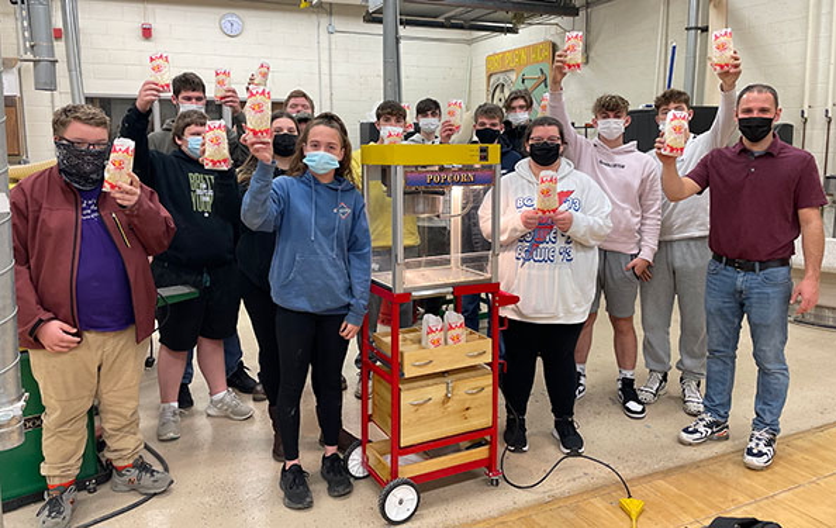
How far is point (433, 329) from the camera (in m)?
2.420
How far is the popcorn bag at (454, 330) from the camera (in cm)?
247.1
